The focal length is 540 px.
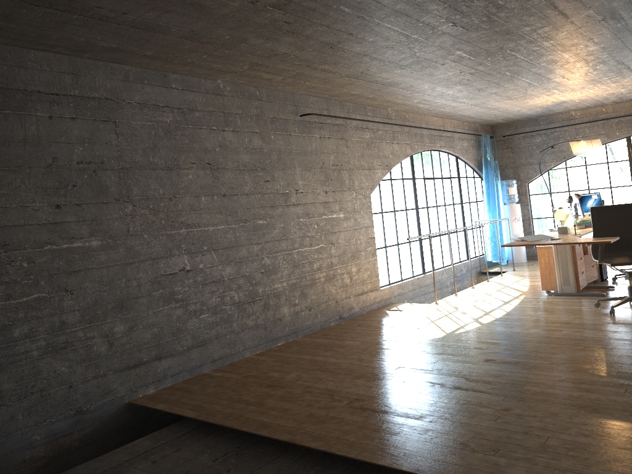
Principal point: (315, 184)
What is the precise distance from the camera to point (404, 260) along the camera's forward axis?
3394 cm

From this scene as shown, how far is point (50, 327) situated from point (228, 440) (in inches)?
55.0

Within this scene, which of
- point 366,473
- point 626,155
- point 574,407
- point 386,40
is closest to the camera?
point 366,473

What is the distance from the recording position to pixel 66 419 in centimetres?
361

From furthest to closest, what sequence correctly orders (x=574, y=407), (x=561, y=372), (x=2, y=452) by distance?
1. (x=561, y=372)
2. (x=2, y=452)
3. (x=574, y=407)

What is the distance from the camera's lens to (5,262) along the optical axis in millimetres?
3422

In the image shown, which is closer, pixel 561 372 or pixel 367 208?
pixel 561 372

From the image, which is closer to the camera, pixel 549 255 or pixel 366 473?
pixel 366 473

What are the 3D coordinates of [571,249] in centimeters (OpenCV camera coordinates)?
(292, 74, 621)

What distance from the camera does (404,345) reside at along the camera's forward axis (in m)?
4.76

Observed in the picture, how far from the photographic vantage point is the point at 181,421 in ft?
12.0

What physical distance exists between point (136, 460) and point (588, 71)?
5.89 metres

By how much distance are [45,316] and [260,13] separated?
2.42 meters

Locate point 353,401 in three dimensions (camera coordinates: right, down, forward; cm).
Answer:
(24, 139, 349)

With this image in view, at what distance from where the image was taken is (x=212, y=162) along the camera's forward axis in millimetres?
4828

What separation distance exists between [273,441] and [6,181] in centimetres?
232

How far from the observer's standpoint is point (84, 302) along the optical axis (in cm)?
378

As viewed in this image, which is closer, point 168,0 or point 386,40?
point 168,0

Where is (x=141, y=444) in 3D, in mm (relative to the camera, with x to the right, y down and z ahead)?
(-1070, 1596, 3344)

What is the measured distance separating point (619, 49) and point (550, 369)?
10.8 ft

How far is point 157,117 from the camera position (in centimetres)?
443

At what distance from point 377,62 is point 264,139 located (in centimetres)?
133

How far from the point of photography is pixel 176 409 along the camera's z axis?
12.1 ft
